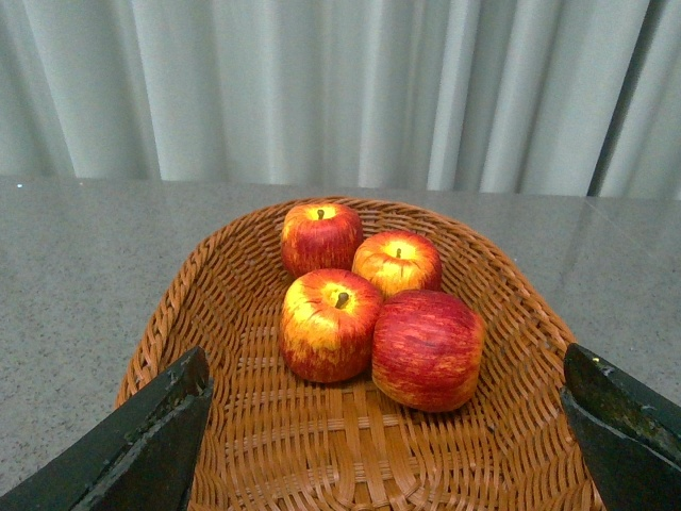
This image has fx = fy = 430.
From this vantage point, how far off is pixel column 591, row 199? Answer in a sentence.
The distance from the camera to pixel column 591, row 199 comes out to 24.5 inches.
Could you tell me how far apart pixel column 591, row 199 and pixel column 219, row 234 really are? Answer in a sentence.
Pixel column 591, row 199 and pixel column 219, row 234 are 21.6 inches apart.
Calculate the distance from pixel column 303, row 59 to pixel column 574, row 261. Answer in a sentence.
The Euclidean distance from pixel column 303, row 59 to pixel column 574, row 261 measures 16.6 inches.
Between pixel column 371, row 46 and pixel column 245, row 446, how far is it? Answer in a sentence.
The distance from pixel column 245, row 446 to pixel column 371, row 46 is 19.7 inches.
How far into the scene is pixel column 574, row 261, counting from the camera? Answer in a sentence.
Pixel column 574, row 261 has a depth from the camera of 17.9 inches.
